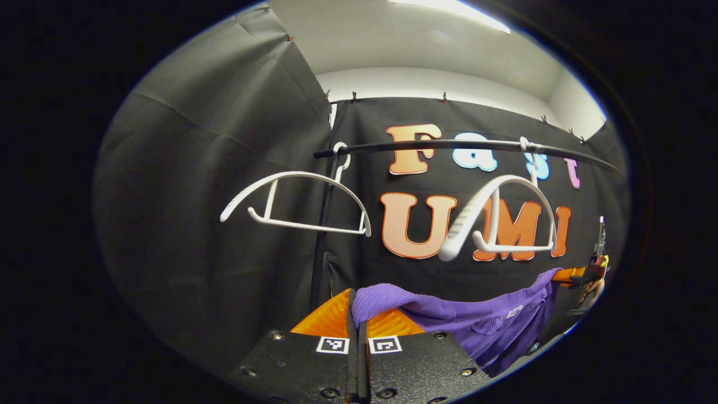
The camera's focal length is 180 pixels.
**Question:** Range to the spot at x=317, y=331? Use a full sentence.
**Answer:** Relative to the camera, the spot at x=317, y=331 sits at a depth of 2.8 inches.

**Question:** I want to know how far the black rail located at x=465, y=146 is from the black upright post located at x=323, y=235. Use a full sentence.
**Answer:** Taking depth into account, the black rail located at x=465, y=146 and the black upright post located at x=323, y=235 are 11.5 inches apart.

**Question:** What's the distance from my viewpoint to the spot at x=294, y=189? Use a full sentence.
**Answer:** In camera coordinates, the spot at x=294, y=189 has a depth of 23.7 inches.

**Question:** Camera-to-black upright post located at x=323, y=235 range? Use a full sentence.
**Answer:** The black upright post located at x=323, y=235 appears at a camera distance of 12.0 inches.

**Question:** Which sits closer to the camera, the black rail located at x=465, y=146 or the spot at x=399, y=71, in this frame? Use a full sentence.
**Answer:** Between the black rail located at x=465, y=146 and the spot at x=399, y=71, the one more in the foreground is the black rail located at x=465, y=146.

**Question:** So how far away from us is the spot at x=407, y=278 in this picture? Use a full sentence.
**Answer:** From where the picture was taken, the spot at x=407, y=278 is about 27.3 inches away.

